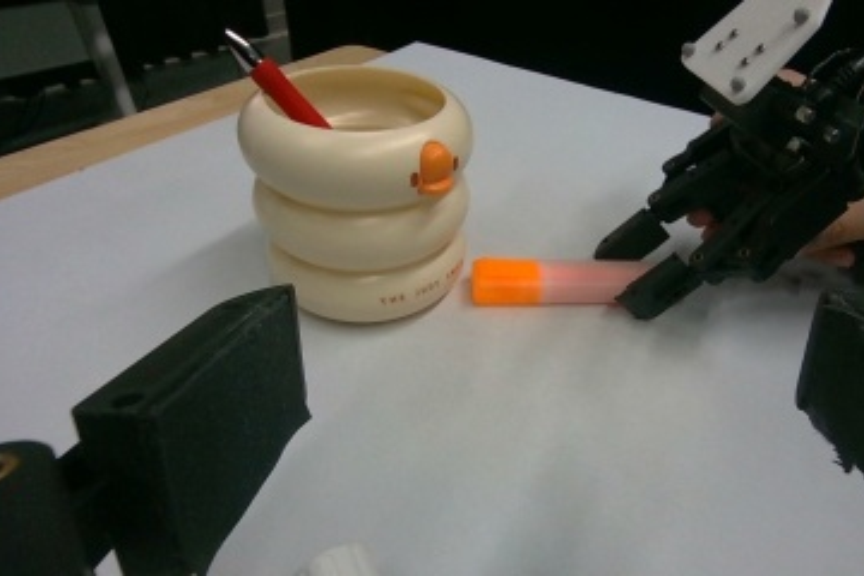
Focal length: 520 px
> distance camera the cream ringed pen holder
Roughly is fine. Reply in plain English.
Around 0.21 meters.
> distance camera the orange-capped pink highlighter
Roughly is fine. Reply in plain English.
Around 0.28 meters.
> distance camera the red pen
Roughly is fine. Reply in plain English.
Around 0.22 meters.
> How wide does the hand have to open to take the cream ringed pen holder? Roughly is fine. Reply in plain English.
About 0.10 meters, judging by the image.
